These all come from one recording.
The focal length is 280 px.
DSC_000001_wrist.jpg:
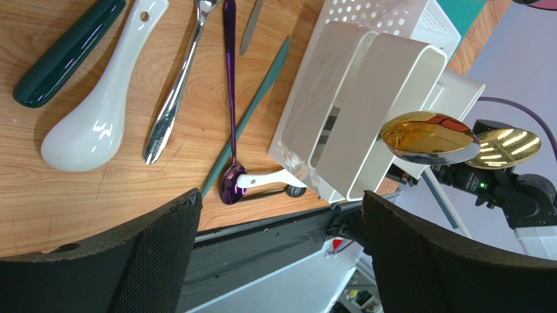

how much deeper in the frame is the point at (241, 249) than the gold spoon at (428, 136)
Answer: ~238 millimeters
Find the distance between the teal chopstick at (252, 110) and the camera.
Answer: ~289 millimeters
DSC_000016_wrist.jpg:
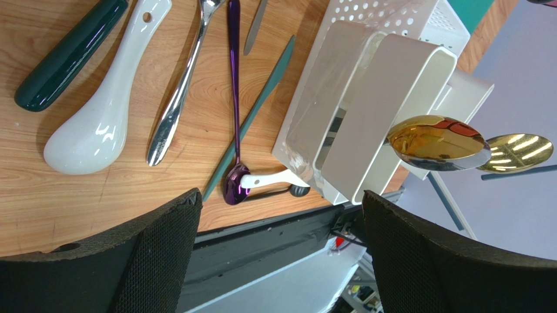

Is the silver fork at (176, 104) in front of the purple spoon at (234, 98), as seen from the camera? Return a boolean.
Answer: true
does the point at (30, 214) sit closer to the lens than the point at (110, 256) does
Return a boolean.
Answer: false
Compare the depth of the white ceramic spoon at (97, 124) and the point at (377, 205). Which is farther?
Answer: the white ceramic spoon at (97, 124)
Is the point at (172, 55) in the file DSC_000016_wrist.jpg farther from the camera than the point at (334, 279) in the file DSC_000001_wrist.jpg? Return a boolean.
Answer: false
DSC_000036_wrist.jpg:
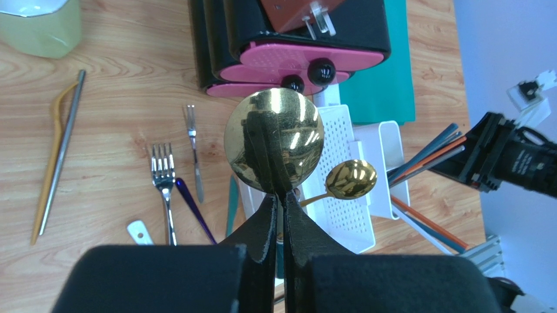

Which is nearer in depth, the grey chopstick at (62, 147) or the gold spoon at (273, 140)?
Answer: the gold spoon
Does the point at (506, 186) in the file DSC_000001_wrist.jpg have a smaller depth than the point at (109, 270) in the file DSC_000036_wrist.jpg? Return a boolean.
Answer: false
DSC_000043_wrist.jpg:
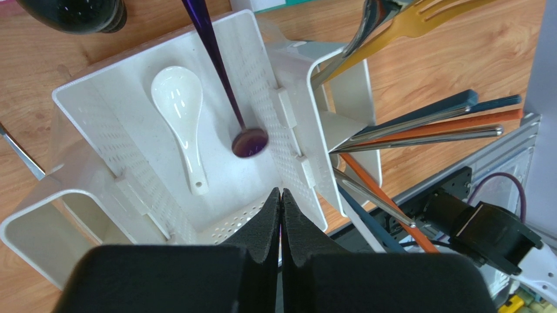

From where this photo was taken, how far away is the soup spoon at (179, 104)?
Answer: ~264 millimeters
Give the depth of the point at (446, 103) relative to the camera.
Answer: ~137 millimeters
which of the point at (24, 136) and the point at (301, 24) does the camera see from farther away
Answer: the point at (301, 24)
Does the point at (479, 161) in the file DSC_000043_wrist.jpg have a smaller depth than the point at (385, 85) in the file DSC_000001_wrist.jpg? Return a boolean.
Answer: false
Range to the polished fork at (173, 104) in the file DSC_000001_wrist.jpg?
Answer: ~225 millimeters
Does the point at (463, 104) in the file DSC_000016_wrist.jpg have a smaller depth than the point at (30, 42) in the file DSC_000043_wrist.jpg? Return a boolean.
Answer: false
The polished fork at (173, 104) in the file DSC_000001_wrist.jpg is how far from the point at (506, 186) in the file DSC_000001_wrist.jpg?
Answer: ~481 millimeters
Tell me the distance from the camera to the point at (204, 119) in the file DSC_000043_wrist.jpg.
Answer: ~280 millimeters
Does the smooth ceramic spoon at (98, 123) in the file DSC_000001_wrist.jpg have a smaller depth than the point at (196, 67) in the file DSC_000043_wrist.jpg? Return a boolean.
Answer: true
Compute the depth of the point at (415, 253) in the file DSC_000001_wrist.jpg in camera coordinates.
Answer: ~88 millimeters
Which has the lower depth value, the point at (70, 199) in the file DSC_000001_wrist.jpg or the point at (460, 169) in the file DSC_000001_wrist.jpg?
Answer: the point at (70, 199) in the file DSC_000001_wrist.jpg
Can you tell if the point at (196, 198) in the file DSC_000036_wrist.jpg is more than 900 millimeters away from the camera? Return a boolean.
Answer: false
